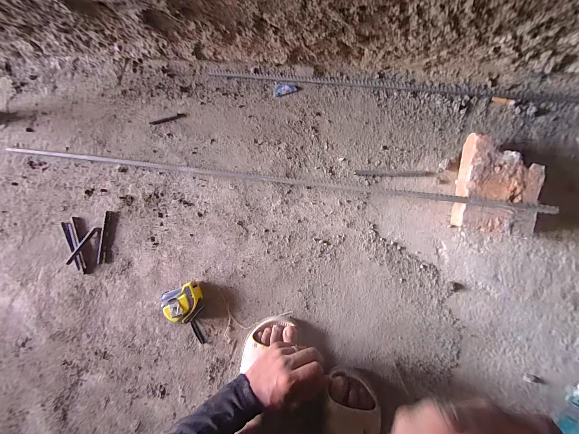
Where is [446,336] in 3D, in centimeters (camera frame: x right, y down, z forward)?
(27.2, 20.8, 43.3)

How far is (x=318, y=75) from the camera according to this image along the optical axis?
48.2 cm

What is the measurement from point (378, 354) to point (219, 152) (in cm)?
49.4

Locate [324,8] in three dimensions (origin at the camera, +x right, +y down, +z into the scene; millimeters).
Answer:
(50, -294, 351)

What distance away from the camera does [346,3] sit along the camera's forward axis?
338 millimetres

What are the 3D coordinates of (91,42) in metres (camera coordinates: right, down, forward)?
(-0.426, -0.374, 0.535)

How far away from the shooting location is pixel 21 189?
0.62 metres

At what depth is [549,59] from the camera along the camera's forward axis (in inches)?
14.94

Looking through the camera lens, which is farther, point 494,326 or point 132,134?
point 132,134

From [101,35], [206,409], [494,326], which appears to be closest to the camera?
[206,409]

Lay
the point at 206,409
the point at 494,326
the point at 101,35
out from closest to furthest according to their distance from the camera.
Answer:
the point at 206,409 → the point at 494,326 → the point at 101,35

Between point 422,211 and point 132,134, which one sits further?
point 132,134

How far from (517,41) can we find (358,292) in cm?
45.0

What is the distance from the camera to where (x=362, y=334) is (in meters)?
0.46

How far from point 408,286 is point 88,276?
0.69m

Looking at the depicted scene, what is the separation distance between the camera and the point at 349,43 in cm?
41.1

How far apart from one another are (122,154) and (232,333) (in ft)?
1.53

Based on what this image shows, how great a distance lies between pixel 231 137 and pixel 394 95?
32.4 centimetres

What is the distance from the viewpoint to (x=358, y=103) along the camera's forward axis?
470 mm

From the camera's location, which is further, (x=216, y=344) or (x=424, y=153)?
(x=216, y=344)

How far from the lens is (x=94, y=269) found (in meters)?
0.57

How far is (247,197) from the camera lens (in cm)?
50.0

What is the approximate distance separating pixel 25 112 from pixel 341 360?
0.96 metres
